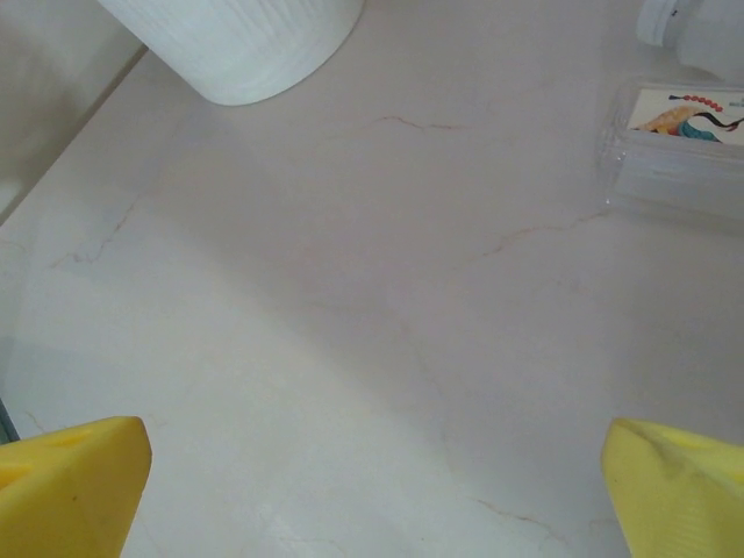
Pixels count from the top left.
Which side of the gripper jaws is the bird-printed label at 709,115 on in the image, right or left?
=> right
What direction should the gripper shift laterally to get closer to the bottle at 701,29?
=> right
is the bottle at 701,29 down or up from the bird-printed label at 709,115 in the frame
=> up
